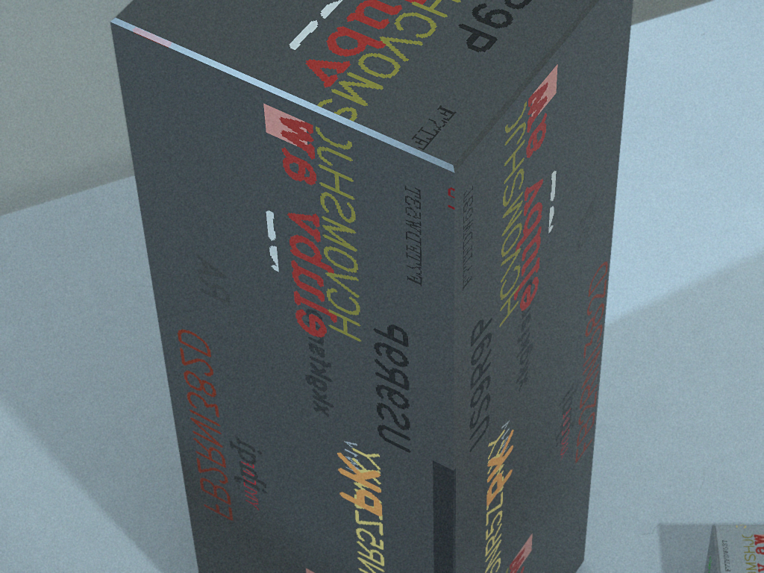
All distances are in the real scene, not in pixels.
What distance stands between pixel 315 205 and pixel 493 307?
0.142 feet

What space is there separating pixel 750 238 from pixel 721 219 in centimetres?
1.1

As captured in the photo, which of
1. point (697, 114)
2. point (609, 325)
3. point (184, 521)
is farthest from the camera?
point (697, 114)

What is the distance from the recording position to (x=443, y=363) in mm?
416

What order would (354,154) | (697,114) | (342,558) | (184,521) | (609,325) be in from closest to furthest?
(354,154)
(342,558)
(184,521)
(609,325)
(697,114)

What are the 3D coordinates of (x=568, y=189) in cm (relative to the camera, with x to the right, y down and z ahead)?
(3.8, -2.0, 43.1)

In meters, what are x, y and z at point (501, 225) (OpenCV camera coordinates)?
(0.023, -0.012, 0.405)

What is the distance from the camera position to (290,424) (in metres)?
0.466

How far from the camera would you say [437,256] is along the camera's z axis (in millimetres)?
393

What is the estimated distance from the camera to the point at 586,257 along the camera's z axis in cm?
46.1

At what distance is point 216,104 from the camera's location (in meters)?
0.400

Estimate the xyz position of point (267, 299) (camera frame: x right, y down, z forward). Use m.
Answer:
(-0.023, 0.003, 0.436)

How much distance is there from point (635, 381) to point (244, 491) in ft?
0.503

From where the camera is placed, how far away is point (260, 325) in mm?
445

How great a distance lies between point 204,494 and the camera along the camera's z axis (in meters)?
0.512

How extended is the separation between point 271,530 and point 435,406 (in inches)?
3.61

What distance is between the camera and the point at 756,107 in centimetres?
68.0

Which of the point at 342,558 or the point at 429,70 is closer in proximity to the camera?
the point at 429,70

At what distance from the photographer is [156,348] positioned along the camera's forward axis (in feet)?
2.039

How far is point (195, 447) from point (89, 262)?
15.9 cm

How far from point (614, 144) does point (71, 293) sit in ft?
0.785

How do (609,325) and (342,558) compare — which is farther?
(609,325)

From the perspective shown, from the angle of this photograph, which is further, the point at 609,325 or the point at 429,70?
the point at 609,325
